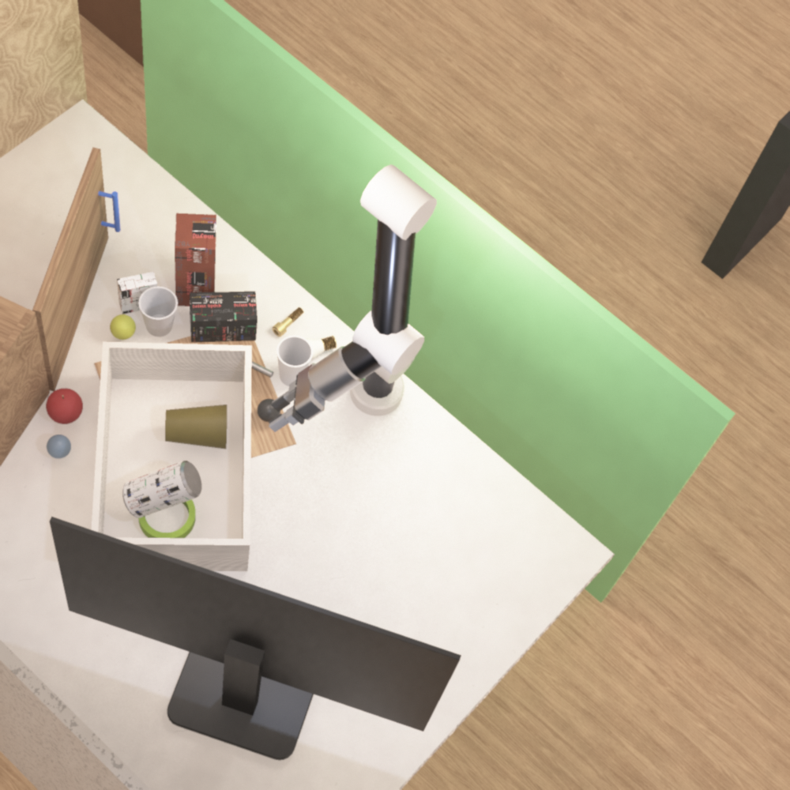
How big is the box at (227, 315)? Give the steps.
Physical size ≈ 12.1 cm
Edge pixels: (189, 317), (257, 315)
Size in the image = √((257 − 189)² + (317 − 315)²) = 68 px
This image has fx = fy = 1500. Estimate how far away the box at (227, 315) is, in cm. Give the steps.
Distance from the camera = focal length × physical size ÷ size in the image = 1500 × 12.1 ÷ 68 = 266.9 cm
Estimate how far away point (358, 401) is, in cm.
274.0
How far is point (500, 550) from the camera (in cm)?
266.7
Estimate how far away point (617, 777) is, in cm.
311.6
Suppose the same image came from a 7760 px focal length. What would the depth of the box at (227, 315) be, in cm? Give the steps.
Distance from the camera = focal length × physical size ÷ size in the image = 7760 × 12.1 ÷ 68 = 1380.8 cm
